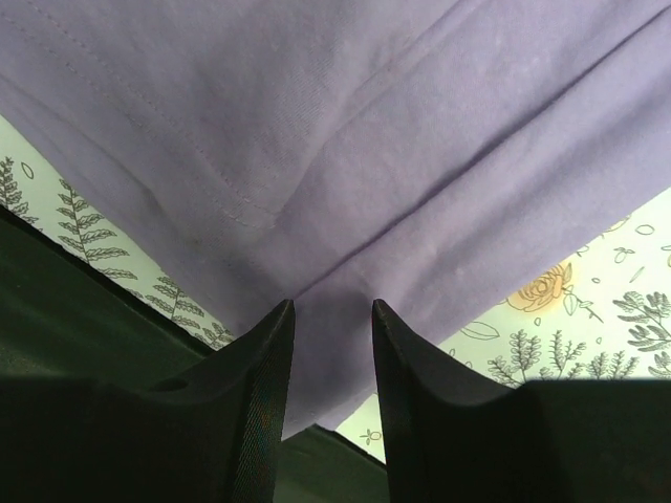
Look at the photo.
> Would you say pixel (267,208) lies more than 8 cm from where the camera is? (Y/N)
Y.
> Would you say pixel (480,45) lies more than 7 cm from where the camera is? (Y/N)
Y.
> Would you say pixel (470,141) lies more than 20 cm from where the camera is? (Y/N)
N.
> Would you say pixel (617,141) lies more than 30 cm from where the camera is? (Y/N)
N.
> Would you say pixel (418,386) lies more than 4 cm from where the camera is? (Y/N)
Y.
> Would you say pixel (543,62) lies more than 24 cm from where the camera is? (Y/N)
N.
